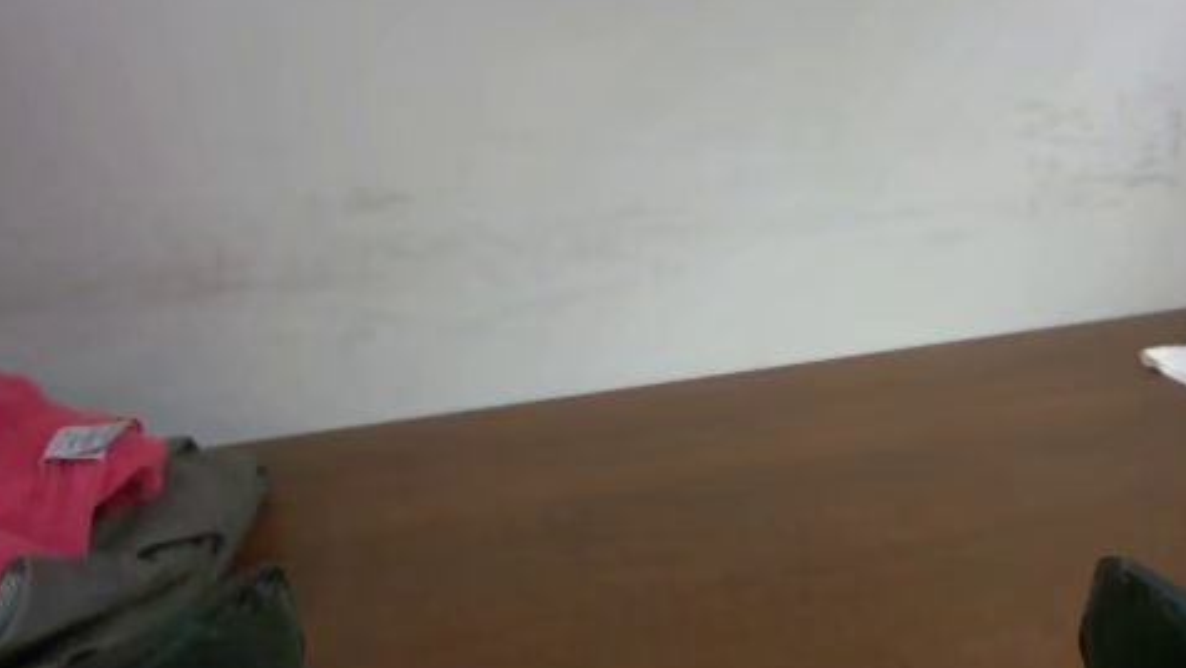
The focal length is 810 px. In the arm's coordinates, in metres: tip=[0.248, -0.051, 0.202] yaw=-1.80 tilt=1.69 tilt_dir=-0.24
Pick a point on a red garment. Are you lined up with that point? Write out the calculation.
Red garment: at (1, 502)
Going straight down, the gripper lands: below the image
Gap right in the image ≈ -0.299 m
Gap up in the image ≈ 0.217 m
Image right, in the arm's axes = (cos(yaw), sin(yaw)) = (cos(-1.80), sin(-1.80)) = (-0.227, -0.974)
Image up, in the arm's axes = (-sin(yaw), cos(yaw)) = (0.974, -0.227)
Move = gap right × image right + gap up × image up = -0.299 × (-0.227, -0.974) + 0.217 × (0.974, -0.227) = (0.279, 0.242) m
Goal = tip + move = (0.248, -0.051) + (0.279, 0.242) = (0.527, 0.191) m
Length of the move = √(0.279² + 0.242²) = 0.369 m
Lined up (within 0.02 m)? 0.369 ≥ 0.02, so no
